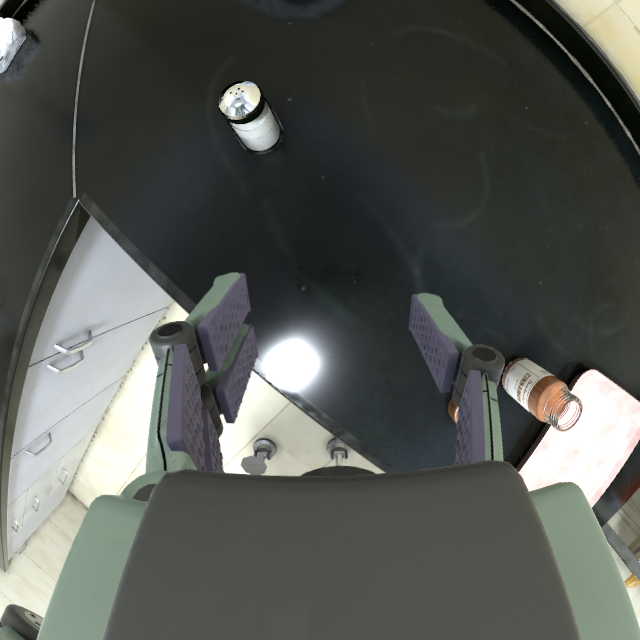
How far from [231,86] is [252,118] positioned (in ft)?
0.098

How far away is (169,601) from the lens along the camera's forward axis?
0.012 meters

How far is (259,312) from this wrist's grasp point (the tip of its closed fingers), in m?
0.176

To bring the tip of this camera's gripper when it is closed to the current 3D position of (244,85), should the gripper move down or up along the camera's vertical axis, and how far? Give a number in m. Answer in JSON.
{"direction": "up", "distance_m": 0.168}

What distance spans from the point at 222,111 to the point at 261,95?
3.0cm

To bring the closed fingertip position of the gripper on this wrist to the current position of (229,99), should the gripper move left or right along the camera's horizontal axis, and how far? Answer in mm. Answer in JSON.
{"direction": "left", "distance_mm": 67}

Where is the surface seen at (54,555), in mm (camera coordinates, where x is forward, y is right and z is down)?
(956, -1480, 1312)

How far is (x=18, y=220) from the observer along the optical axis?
278mm

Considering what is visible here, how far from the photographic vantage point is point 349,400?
31.4 centimetres

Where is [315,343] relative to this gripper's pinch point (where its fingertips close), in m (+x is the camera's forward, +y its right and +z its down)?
(0.170, -0.009, 0.018)

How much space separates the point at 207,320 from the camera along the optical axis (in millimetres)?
98

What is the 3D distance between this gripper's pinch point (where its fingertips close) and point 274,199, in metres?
0.188

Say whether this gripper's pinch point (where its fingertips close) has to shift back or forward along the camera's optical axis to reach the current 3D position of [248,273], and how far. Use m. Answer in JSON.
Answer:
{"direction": "forward", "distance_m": 0.157}

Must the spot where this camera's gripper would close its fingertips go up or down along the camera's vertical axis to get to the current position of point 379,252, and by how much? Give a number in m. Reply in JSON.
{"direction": "up", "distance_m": 0.066}

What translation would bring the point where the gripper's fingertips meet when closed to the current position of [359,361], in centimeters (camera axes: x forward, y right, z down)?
(17.2, 3.4, 3.6)

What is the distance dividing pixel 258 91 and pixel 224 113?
0.029m

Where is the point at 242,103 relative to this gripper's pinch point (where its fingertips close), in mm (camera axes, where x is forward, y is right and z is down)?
(45, -58, -153)

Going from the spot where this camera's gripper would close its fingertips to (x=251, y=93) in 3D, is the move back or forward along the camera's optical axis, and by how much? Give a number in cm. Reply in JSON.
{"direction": "forward", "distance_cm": 4.4}

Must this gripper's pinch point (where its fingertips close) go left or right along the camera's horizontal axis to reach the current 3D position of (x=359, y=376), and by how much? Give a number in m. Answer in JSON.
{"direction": "right", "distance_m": 0.034}

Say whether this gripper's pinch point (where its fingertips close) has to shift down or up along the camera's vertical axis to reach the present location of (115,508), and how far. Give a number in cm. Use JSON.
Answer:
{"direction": "down", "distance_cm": 2.5}
